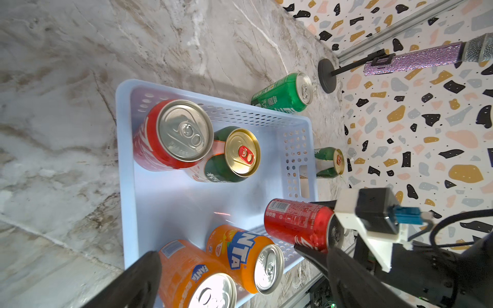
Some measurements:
Which way is the red can at (303,223), left or right of the gripper jaws?
[A] right [B] left
A
The gold-topped can at (230,163) - right of the hand or not?
[A] No [B] Yes
A
Find: distance between gripper tips and the bright green can at (286,96).
[A] 38.2 cm [B] 55.1 cm [C] 26.5 cm
C
Does the hand's line of travel pass the orange can at (249,253) at a distance of 5 cm or less?
[A] No [B] Yes
A
Suppose you drive the end effector forward by 20 cm. Would you still come up short of the red can at (303,223)?
[A] No [B] Yes
A
